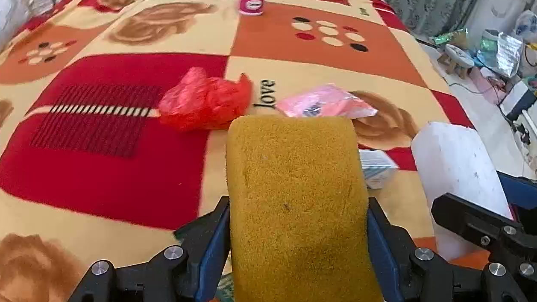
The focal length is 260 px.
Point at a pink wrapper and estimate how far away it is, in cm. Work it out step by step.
Position in the image: (327, 100)
Edge pixels: (282, 99), (365, 102)
Size in pixels = √((365 - 282)² + (102 - 99)²) = 83 px
Physical size ≈ 9.6 cm
Distance = focal length · physical size / size in pixels = 260 · 9.6 / 83 = 30.1 cm
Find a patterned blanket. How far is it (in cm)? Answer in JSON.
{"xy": [72, 174], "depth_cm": 18.3}
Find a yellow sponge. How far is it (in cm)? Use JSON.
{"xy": [303, 270], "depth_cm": 9.4}
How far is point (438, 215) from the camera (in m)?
0.117
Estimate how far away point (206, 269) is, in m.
0.073
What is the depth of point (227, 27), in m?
0.408
